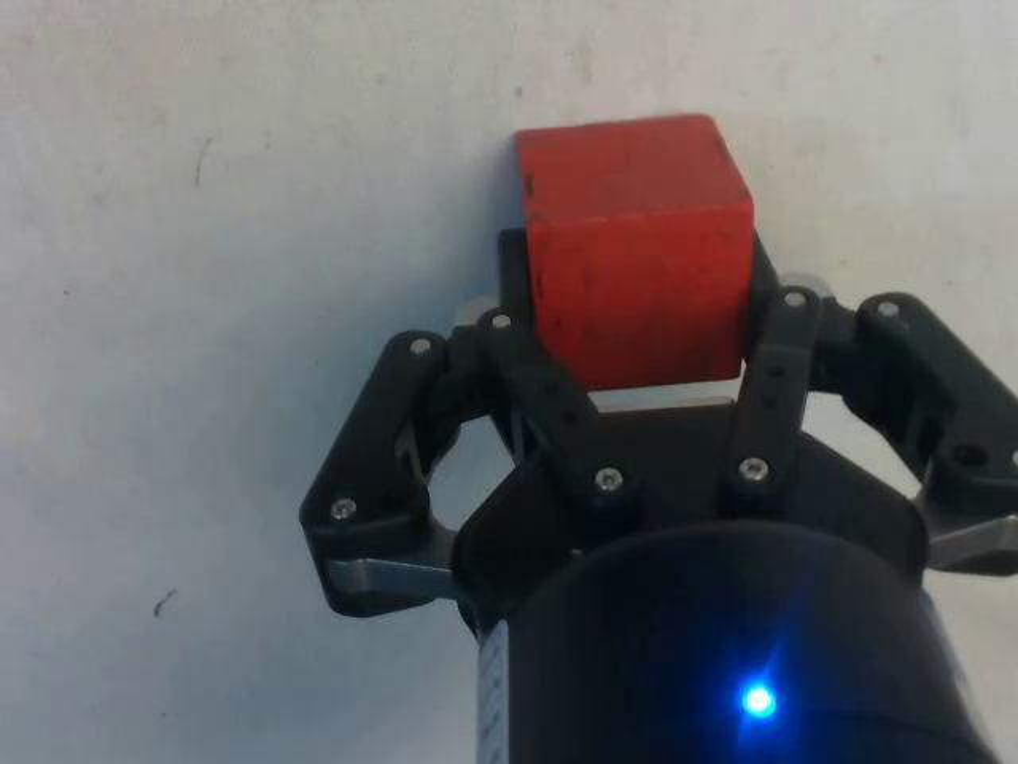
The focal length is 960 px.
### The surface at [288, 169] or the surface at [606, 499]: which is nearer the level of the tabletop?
the surface at [288, 169]

